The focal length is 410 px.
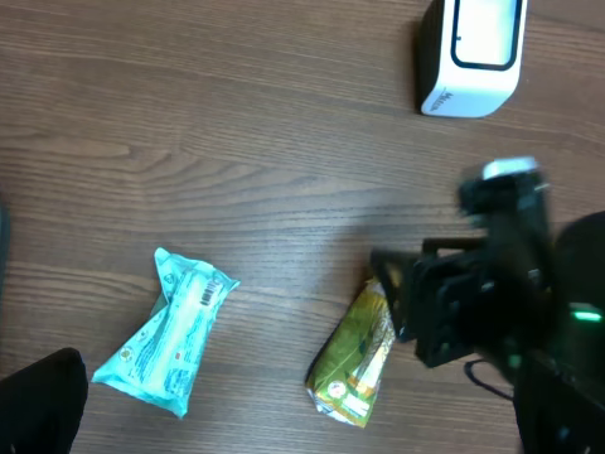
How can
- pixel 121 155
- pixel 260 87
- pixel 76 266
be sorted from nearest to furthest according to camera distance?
pixel 76 266 → pixel 121 155 → pixel 260 87

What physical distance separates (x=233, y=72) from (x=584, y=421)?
428 mm

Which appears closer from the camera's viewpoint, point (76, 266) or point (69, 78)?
point (76, 266)

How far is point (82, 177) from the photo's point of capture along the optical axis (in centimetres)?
38.2

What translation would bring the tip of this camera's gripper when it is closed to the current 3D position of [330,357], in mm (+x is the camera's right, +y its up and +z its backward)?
(28, -84, -275)

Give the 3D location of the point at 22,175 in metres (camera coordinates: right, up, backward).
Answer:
(-0.261, 0.047, -0.372)

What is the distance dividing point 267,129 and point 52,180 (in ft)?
0.696

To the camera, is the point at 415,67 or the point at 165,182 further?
the point at 415,67

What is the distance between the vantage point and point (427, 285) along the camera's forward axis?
257 millimetres

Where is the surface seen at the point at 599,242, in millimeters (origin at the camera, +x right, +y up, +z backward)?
(127, -7, -176)

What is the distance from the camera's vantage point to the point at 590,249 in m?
0.175

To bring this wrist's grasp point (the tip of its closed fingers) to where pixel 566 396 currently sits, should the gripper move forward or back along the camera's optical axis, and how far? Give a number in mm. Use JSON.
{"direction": "back", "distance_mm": 20}

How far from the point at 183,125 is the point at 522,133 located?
1.267 feet

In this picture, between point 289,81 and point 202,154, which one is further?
point 289,81

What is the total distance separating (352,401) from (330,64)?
0.345m

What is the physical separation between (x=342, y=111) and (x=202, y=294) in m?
0.243

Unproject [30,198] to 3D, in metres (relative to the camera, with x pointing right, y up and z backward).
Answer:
(-0.251, 0.026, -0.370)

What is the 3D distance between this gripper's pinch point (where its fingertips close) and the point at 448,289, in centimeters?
17.6

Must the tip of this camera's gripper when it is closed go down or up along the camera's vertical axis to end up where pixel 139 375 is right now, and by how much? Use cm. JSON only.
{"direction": "down", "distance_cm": 8.7}

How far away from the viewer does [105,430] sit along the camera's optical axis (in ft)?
1.142

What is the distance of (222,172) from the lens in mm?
408

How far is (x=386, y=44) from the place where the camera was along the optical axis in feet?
1.546

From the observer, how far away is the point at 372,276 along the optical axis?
0.417m

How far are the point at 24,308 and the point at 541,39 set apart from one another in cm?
64.5

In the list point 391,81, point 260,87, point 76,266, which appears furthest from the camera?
point 391,81

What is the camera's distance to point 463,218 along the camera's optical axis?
0.449 meters

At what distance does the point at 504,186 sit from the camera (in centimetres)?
23.8
